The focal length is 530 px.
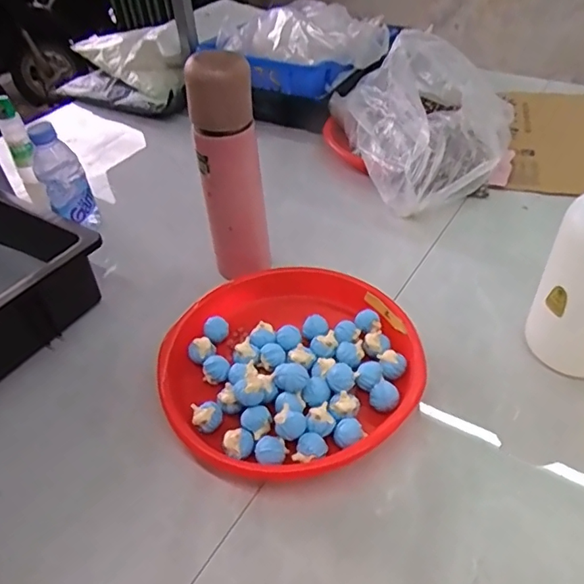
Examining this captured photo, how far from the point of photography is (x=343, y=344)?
0.538 meters

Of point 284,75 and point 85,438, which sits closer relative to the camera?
point 85,438

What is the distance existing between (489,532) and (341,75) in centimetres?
73.6

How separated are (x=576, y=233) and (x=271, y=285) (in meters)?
0.307

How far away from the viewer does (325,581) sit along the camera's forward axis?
39.3cm

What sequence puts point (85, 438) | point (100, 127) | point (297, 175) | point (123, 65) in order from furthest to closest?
point (100, 127) → point (123, 65) → point (297, 175) → point (85, 438)

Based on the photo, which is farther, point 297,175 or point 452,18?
point 452,18

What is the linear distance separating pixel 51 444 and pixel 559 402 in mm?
486

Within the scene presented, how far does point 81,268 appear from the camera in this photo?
1.877 feet

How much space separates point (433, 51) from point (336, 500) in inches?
20.48

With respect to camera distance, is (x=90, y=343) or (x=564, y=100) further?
(x=564, y=100)

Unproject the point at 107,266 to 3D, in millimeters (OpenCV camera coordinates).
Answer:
(-284, -40, 814)

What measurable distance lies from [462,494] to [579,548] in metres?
0.090

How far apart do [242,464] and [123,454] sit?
0.123 meters

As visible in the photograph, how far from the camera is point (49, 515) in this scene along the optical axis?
0.455 metres

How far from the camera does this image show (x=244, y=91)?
50.8 cm

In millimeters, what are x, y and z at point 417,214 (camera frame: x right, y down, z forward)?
(170, -105, 716)

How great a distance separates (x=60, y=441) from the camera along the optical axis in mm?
502

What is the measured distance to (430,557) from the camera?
0.406 metres

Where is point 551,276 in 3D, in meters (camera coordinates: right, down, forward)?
(0.240, -0.014, 0.487)

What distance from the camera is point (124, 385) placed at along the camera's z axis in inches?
21.06

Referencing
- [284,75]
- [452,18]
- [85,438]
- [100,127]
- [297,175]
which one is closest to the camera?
[85,438]

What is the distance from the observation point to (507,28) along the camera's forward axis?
1.929 metres
